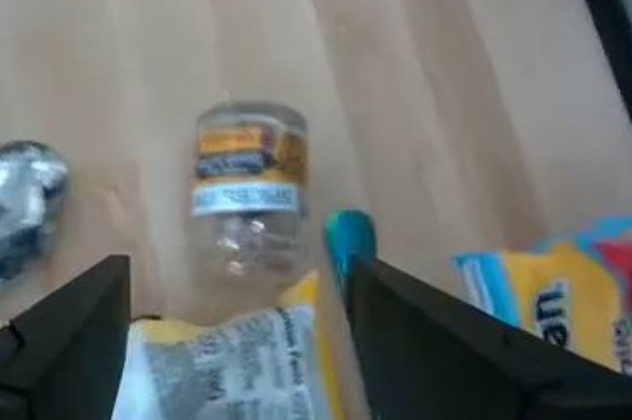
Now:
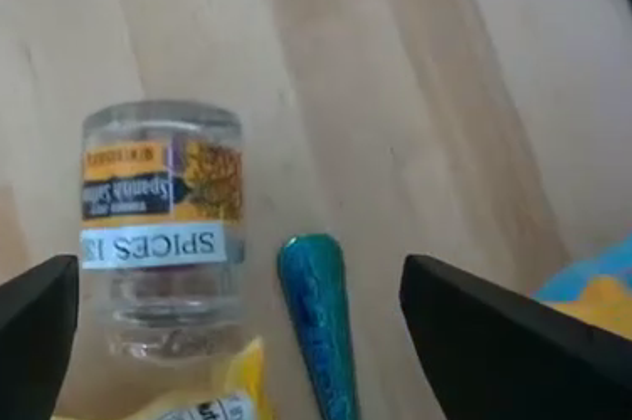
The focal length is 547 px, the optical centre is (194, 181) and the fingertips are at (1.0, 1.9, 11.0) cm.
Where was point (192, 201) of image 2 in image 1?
[278, 168]
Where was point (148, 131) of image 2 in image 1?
[245, 122]
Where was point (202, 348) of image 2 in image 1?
[278, 270]
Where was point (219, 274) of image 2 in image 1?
[292, 222]
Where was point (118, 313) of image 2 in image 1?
[220, 241]
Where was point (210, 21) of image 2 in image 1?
[281, 52]
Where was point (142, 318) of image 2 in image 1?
[237, 245]
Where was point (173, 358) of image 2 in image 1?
[258, 274]
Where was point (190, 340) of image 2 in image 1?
[271, 263]
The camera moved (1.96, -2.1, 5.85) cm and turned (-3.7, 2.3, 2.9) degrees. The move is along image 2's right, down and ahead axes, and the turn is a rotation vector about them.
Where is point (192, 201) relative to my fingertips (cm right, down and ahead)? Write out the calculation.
In image 1: (278, 168)
Lens distortion: small
Corrected for the turn = (278, 168) rotated by (3.7, -2.3, -2.9) degrees = (254, 129)
Parallax in y = 129 − 201 = -72 px
Pixels from centre = 129 − 181 = -52 px
Depth = (focal length × move down − pixels from centre × move ahead) ÷ parallax = (547 × (-2.1) − (-52) × 5.85) ÷ (-72) = (-1148.7 − (-304.2)) ÷ (-72) = -844.5 ÷ (-72) = 11.7 cm
Right of the camera = (x − centre x) × depth ÷ focal length = (192 − 194) × 11.7 ÷ 547 = 0.0 cm
Down from the camera = (y − centre y) × depth ÷ focal length = (201 − 181) × 11.7 ÷ 547 = 0.4 cm
From the fingertips = (right, down, depth) − fingertips = (0.0, 0.4, 11.7) − (1.0, 1.9, 11.0) = (-1.0, -1.5, 0.7) cm
Would the fingertips close on that exact spot? maybe
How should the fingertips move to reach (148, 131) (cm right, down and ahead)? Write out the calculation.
In image 1: (245, 122)
Lens distortion: small
Corrected for the turn = (245, 122) rotated by (3.7, -2.3, -2.9) degrees = (219, 84)
Parallax in x = 219 − 148 = 71 px
Pixels from centre = 219 − 194 = 25 px
Depth = (focal length × move right − pixels from centre × move ahead) ÷ parallax = (547 × 1.96 − 25 × 5.85) ÷ 71 = (1072.12 − 146.25) ÷ 71 = 925.87 ÷ 71 = 13.0 cm
Right of the camera = (x − centre x) × depth ÷ focal length = (148 − 194) × 13.0 ÷ 547 = -1.1 cm
Down from the camera = (y − centre y) × depth ÷ focal length = (131 − 181) × 13.0 ÷ 547 = -1.2 cm
From the fingertips = (right, down, depth) − fingertips = (-1.1, -1.2, 13.0) − (1.0, 1.9, 11.0) = (-2.1, -3.1, 2.0) cm
Would the fingertips close on that exact spot? no
